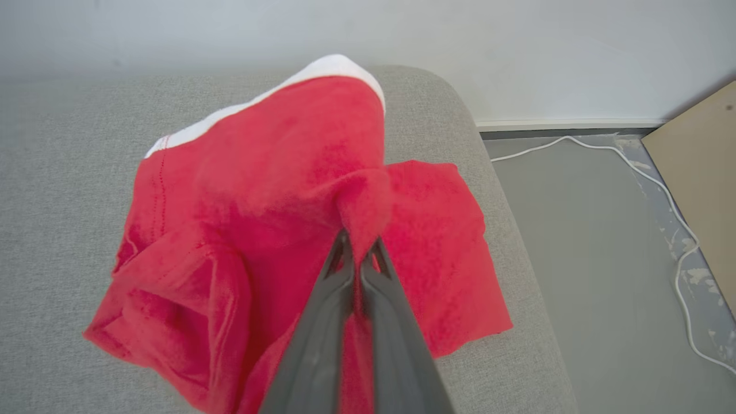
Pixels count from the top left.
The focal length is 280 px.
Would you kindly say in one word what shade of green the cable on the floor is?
White

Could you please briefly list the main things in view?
Red and white cloth, grey upholstered surface, gripper, cable, floor, wall, tan panel

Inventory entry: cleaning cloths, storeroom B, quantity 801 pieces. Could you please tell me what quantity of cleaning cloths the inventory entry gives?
The entry gives a quantity of 801 pieces.

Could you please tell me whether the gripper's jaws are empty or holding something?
Holding some fabric

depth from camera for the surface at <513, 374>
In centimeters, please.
Approximately 23.5 centimeters.

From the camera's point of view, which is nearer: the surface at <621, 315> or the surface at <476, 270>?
The surface at <476, 270>.

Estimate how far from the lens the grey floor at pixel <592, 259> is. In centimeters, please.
60.8 centimeters or so.

